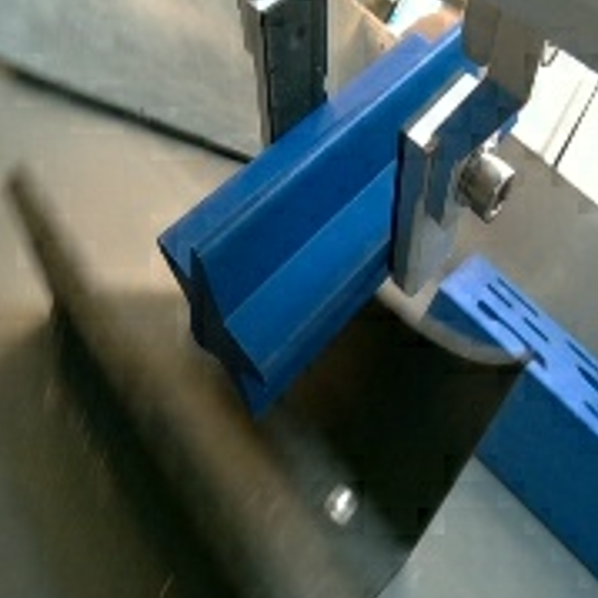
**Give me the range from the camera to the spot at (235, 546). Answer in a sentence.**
The depth at the spot at (235, 546) is 14.5 cm.

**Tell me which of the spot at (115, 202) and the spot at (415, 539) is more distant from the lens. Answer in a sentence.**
Between the spot at (115, 202) and the spot at (415, 539), the one lying at greater depth is the spot at (115, 202).

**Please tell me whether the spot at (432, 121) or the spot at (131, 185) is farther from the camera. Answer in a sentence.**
Between the spot at (432, 121) and the spot at (131, 185), the one lying at greater depth is the spot at (131, 185).

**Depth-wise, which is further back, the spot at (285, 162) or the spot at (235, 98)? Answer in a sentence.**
Checking the spot at (285, 162) against the spot at (235, 98), the farther from the camera turns out to be the spot at (235, 98).

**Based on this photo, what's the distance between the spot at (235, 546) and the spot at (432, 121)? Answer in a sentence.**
From the spot at (235, 546) to the spot at (432, 121) it is 9.8 cm.

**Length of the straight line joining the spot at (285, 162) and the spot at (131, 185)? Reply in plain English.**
Straight-line distance, the spot at (285, 162) to the spot at (131, 185): 17.9 cm.

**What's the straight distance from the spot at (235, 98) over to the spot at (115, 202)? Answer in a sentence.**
The spot at (115, 202) lies at a distance from the spot at (235, 98) of about 20.3 cm.

